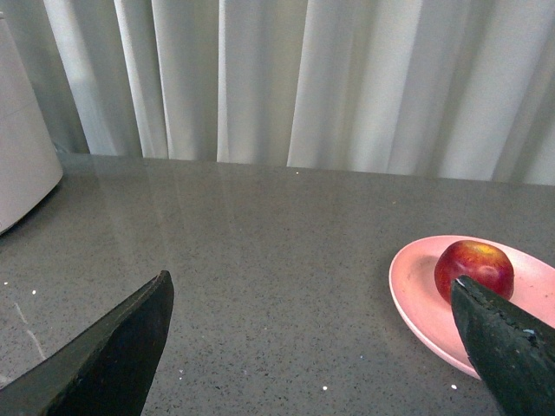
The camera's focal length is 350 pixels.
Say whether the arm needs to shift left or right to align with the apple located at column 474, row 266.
right
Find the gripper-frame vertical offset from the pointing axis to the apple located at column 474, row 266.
Down: 17.0 centimetres
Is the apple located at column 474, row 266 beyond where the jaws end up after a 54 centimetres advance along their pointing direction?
Nope
